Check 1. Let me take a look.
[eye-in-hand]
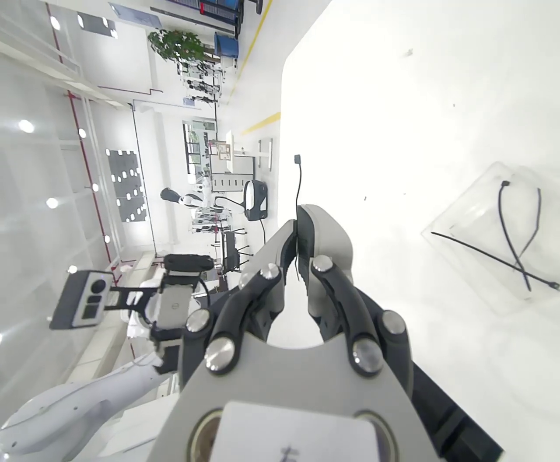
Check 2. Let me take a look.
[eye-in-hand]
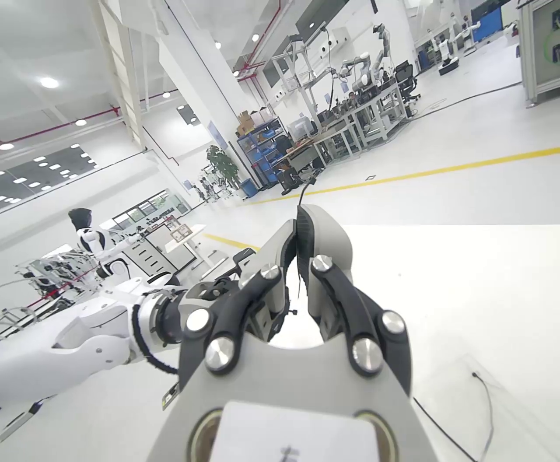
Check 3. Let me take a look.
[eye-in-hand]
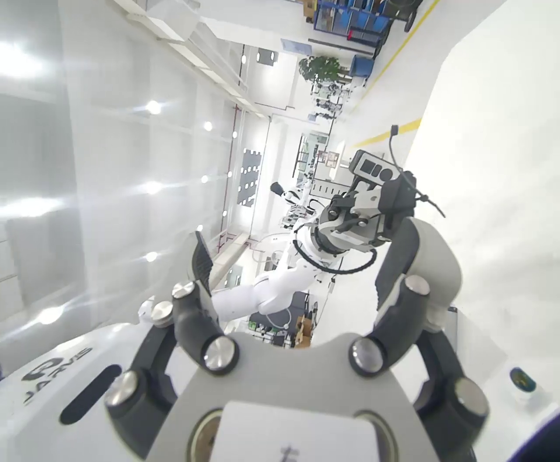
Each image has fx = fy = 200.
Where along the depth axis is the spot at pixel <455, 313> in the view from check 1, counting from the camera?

227 mm

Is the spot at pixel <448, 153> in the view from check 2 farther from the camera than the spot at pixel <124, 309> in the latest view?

no

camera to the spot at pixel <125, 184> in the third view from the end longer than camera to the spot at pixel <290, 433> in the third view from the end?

yes

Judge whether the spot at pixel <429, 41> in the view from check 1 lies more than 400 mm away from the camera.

no

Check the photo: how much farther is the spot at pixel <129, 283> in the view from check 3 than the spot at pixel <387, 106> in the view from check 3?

1704 mm

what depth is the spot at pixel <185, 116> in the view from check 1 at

5874 mm

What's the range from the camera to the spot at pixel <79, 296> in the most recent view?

3777 mm

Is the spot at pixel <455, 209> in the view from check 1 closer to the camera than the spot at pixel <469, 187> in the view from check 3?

yes

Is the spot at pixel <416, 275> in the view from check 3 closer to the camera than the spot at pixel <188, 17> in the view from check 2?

yes

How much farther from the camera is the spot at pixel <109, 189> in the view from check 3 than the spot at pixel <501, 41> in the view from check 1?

3825 mm

